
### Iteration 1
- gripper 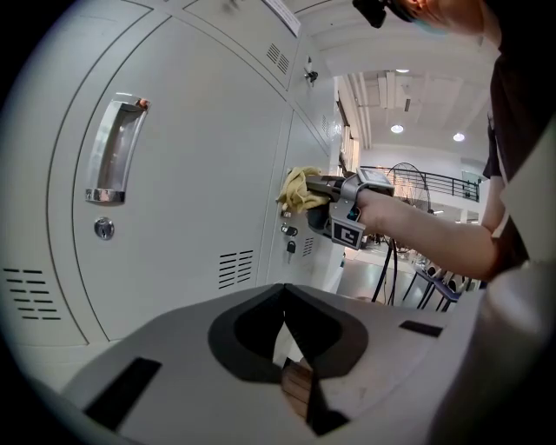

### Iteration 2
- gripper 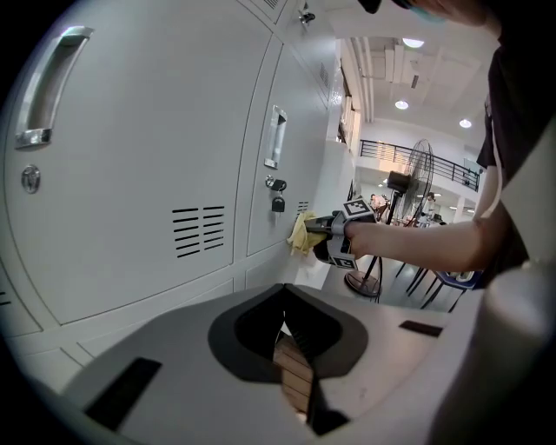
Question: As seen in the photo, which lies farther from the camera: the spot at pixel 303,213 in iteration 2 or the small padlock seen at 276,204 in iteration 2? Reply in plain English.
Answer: The spot at pixel 303,213 in iteration 2 lies farther out.

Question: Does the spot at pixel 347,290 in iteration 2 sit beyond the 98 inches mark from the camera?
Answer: no

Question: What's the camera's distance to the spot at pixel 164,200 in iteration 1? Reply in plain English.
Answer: Close to 4.5 inches.

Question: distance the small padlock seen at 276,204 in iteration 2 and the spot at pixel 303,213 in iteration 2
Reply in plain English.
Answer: Approximately 6.8 inches.

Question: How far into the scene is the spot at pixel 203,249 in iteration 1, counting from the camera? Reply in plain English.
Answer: The camera is 6.3 inches from the spot at pixel 203,249 in iteration 1.

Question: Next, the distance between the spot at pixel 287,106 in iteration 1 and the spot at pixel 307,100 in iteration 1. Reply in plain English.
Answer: Looks like 4.9 inches.

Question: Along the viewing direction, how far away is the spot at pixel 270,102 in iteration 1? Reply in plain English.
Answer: Looks like 7.8 inches.

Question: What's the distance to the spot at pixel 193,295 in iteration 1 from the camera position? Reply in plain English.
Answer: Maybe 6.0 inches.

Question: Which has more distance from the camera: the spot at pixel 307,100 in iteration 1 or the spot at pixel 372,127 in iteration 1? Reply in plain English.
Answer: The spot at pixel 372,127 in iteration 1 lies farther out.

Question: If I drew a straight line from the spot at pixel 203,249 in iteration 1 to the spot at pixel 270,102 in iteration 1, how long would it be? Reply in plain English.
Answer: Around 11.1 inches, point to point.

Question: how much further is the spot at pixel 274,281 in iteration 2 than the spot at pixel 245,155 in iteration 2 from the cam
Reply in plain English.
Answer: It's 7.6 inches farther away.

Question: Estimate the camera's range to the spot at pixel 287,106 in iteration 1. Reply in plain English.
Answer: Roughly 9.3 inches.

